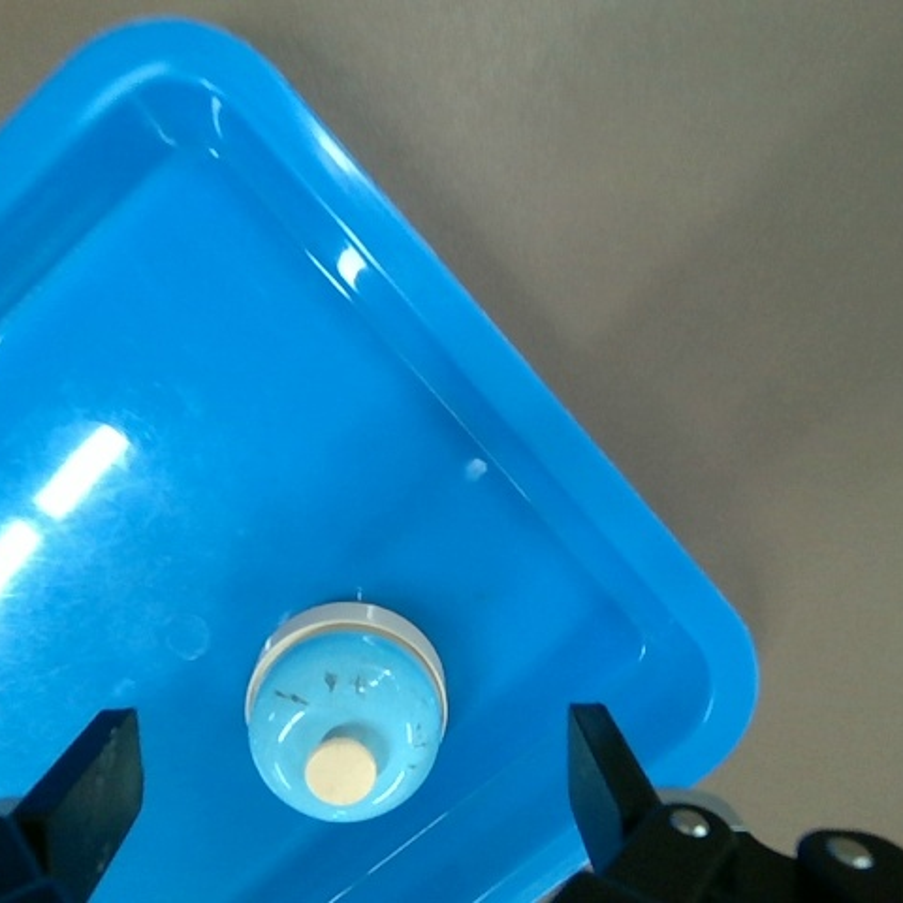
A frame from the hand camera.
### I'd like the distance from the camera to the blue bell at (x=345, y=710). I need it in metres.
~0.207 metres

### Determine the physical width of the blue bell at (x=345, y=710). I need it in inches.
~2.4 inches

